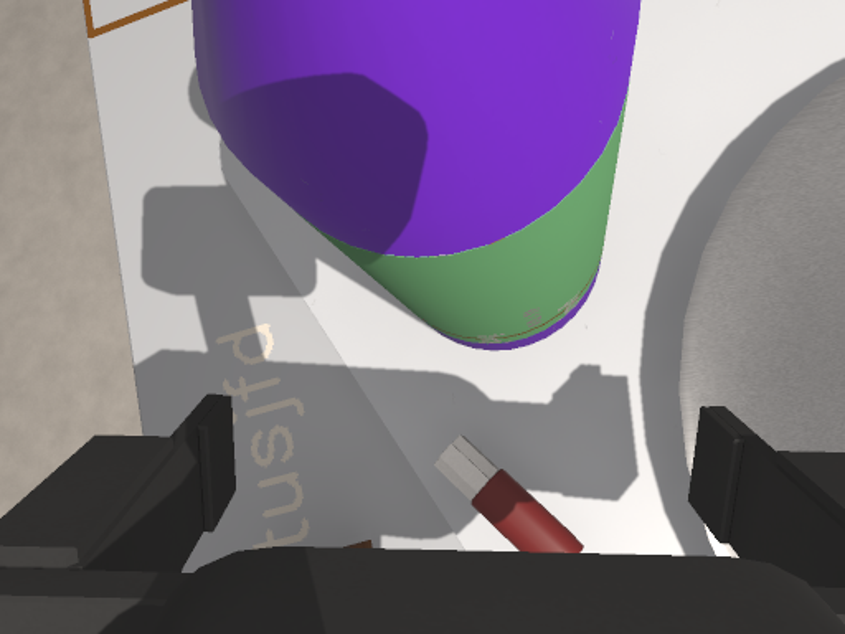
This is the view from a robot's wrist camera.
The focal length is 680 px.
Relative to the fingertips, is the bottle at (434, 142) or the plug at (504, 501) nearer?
plug
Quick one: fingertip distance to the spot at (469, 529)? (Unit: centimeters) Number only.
6.6
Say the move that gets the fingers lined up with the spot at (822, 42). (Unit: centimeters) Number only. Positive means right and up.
[11.2, 9.3]
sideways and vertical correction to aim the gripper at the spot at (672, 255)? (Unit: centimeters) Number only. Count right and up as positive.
[6.6, 3.1]
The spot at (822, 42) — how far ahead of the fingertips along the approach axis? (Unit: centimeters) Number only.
8.7
